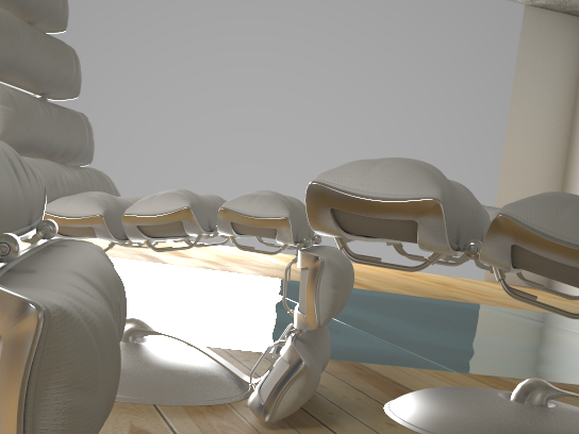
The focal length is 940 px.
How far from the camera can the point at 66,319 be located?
1.72 ft

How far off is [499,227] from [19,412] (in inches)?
17.9

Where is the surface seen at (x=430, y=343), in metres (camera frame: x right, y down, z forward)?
(0.46, 0.42, 3.15)

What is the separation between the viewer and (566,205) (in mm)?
819

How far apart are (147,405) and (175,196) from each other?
362 mm

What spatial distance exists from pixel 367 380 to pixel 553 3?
6.66m

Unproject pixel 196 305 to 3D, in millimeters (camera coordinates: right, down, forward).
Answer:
(-315, 299, 3177)

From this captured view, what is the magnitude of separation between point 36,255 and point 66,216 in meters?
0.85

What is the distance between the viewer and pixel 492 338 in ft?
11.8

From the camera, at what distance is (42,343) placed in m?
0.51

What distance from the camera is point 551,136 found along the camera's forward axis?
8.49 meters

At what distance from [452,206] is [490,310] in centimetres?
425

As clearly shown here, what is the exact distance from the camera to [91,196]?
65.1 inches

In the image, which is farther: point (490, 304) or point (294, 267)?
point (294, 267)

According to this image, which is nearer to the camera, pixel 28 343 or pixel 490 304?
pixel 28 343

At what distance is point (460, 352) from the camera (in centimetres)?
302

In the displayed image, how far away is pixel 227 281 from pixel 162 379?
2624 millimetres

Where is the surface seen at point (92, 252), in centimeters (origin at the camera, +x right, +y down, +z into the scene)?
(-20, 4, 94)

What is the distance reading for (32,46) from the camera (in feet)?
5.96

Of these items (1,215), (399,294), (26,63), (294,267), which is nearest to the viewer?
(1,215)

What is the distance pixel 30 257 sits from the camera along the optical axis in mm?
751

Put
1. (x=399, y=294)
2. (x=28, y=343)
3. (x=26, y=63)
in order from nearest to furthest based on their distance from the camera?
(x=28, y=343)
(x=26, y=63)
(x=399, y=294)

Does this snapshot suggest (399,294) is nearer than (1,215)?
No
